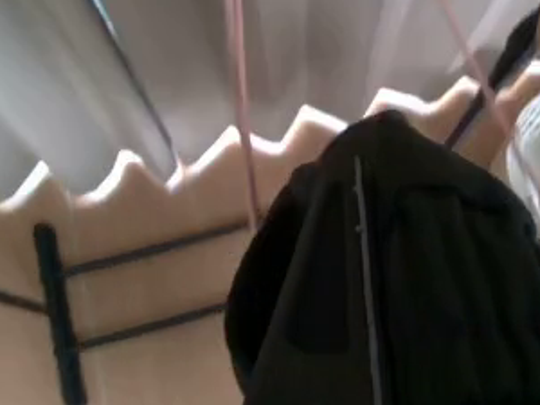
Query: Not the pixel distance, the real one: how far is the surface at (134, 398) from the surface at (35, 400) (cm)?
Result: roughly 19.5 centimeters
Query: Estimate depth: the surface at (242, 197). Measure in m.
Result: roughly 1.370 meters
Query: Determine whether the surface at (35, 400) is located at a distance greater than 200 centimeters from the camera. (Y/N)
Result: N
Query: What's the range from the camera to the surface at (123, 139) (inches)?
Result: roughly 49.6 inches
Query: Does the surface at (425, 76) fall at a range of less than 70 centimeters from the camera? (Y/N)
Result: N
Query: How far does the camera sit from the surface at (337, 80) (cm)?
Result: roughly 120.8 centimeters
